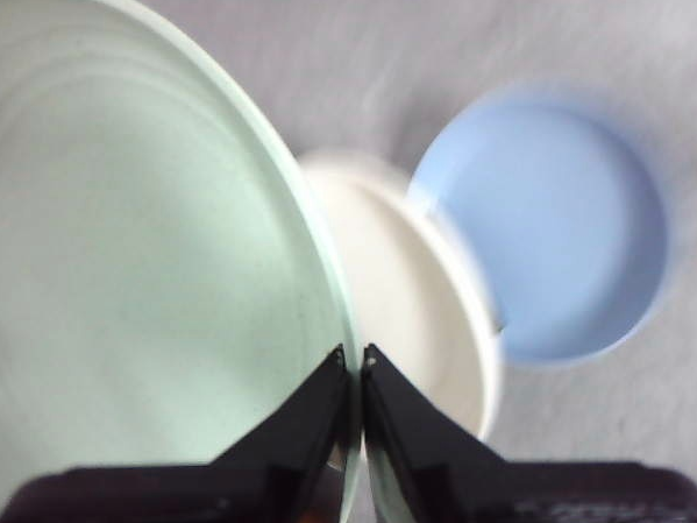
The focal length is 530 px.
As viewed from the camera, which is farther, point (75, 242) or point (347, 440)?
point (75, 242)

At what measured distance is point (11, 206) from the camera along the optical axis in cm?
17.2

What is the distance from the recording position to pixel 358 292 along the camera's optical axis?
0.349 metres

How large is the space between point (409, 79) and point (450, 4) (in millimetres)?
118

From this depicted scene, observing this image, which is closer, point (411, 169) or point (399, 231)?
point (399, 231)

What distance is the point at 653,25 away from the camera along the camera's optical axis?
64.2 cm

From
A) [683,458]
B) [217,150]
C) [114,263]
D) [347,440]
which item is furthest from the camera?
[683,458]

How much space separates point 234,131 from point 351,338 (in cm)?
6.1

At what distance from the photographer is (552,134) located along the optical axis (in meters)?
0.368

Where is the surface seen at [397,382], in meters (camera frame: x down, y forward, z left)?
(0.025, 0.107, -0.010)

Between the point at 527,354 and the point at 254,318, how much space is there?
1.007 ft

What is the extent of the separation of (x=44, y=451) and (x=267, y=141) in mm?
141

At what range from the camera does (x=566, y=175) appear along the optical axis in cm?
37.7

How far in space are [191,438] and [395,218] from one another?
14.9cm

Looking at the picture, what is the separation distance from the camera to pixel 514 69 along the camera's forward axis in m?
0.568

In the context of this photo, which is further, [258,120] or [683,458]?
[683,458]

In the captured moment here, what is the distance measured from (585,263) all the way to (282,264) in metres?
0.303

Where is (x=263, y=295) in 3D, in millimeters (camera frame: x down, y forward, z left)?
(10, 153, 25)

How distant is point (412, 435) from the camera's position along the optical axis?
0.286 ft

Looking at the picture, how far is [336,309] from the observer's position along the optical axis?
0.404 ft

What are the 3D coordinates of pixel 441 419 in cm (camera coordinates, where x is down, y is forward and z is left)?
(2.8, 9.2, -1.6)

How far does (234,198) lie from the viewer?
146 mm

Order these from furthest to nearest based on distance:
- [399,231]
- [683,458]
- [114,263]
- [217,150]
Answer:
[683,458]
[399,231]
[114,263]
[217,150]
